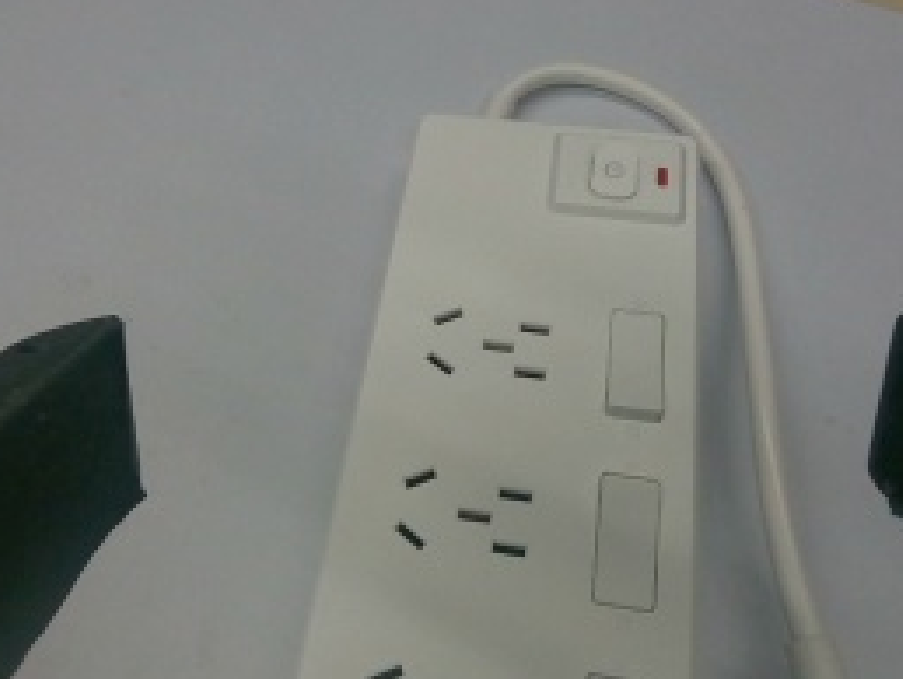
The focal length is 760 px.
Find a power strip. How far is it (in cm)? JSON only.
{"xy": [505, 603], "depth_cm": 17.1}
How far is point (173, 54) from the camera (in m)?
0.293
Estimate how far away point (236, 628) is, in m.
0.195
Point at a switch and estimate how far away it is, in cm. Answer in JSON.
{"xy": [638, 327], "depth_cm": 20.0}
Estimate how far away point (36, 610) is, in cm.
7.2
